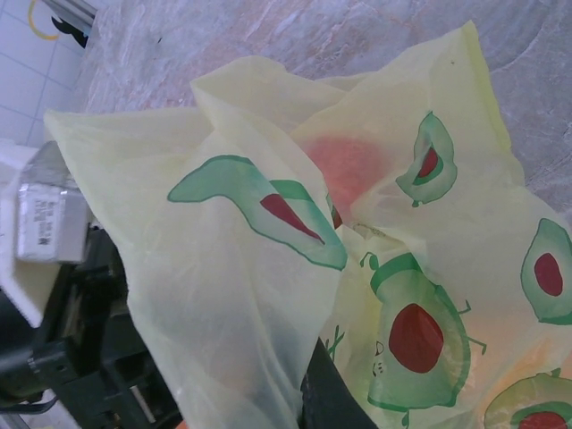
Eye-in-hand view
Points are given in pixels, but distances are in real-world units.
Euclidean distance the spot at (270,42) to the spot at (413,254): 307 millimetres.
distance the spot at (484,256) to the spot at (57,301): 219 millimetres.
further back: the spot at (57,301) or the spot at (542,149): The spot at (542,149).
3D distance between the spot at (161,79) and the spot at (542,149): 472 millimetres.
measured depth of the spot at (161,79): 503 millimetres.
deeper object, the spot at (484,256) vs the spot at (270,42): The spot at (270,42).
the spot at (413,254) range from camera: 204 millimetres.
